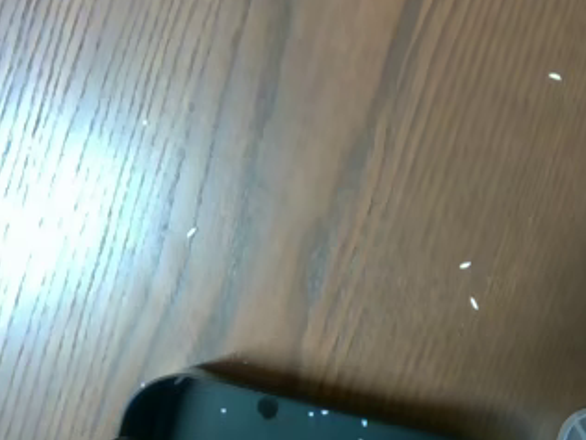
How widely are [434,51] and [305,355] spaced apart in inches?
6.76

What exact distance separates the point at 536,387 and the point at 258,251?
16.8cm

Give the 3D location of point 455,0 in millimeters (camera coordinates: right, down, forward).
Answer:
(85, -114, 310)

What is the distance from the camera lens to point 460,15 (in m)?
0.31

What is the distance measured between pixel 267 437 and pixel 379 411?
0.06 m

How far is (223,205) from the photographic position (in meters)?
0.31

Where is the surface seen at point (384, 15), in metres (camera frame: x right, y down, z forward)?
(0.048, -0.104, 0.311)

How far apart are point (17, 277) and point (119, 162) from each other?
0.241 ft

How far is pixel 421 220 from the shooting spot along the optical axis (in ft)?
1.02

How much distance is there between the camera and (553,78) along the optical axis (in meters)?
0.31

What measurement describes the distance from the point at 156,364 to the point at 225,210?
8.4cm

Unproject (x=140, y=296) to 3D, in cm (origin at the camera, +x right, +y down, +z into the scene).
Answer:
(-7.4, 3.8, 31.4)

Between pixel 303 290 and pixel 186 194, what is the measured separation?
0.07m

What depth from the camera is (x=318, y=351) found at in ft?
1.02

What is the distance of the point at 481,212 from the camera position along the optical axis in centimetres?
31.0

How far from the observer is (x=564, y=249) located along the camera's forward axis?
0.31m

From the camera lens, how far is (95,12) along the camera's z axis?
314mm

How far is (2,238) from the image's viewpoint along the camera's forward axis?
1.033 ft
